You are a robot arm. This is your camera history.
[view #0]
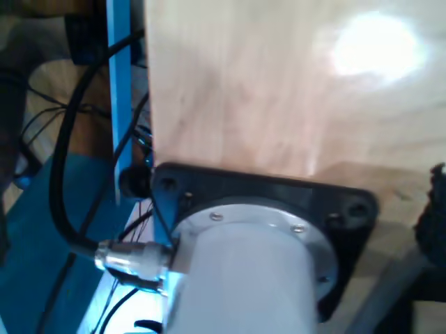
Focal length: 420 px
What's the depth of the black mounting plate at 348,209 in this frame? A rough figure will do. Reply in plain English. Seen from the camera, the black mounting plate at 348,209 lies at a depth of 27 centimeters.
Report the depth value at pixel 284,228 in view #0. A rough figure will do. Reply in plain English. Pixel 284,228 in view #0 appears at a camera distance of 27 centimeters.
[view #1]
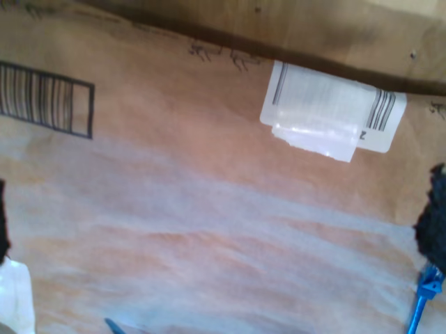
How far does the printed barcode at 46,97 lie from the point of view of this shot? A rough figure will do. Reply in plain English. The camera sees the printed barcode at 46,97 at a depth of 27 centimeters.
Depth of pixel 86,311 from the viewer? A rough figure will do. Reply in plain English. The z-distance from the camera to pixel 86,311 is 43 centimeters.
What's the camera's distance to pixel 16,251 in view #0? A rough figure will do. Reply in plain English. Looking through the camera, pixel 16,251 in view #0 is about 114 centimeters away.
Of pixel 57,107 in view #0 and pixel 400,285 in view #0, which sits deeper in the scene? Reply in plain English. Between pixel 57,107 in view #0 and pixel 400,285 in view #0, the more distant from the lens is pixel 57,107 in view #0.
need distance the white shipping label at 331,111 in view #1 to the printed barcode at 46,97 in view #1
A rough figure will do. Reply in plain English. The actual distance between the white shipping label at 331,111 in view #1 and the printed barcode at 46,97 in view #1 is close to 18 centimeters.
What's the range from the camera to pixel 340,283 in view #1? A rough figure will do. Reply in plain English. From the lens, pixel 340,283 in view #1 is about 34 centimeters away.
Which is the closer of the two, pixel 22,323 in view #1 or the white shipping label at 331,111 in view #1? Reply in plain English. Between pixel 22,323 in view #1 and the white shipping label at 331,111 in view #1, the one that comes first in depth is the white shipping label at 331,111 in view #1.
